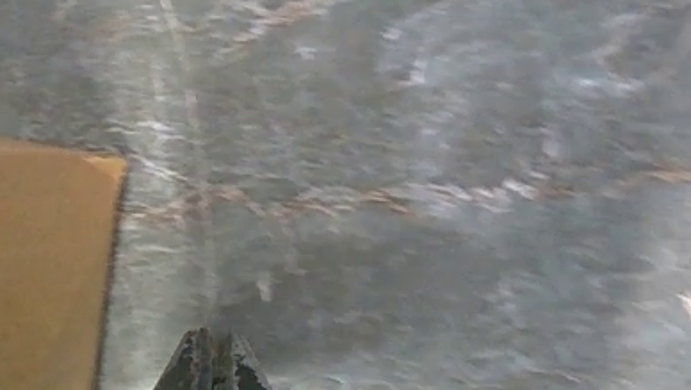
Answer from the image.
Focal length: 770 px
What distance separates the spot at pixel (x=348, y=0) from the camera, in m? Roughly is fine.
0.14 m

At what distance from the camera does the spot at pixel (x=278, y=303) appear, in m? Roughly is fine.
0.15 m

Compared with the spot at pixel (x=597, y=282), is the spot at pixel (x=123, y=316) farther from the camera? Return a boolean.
true

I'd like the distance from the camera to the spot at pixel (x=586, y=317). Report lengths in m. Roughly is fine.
0.14 m

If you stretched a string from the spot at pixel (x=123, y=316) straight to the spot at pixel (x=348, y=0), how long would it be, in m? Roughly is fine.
0.08 m

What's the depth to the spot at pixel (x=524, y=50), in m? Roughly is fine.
0.13 m

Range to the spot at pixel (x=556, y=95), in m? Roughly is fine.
0.13 m

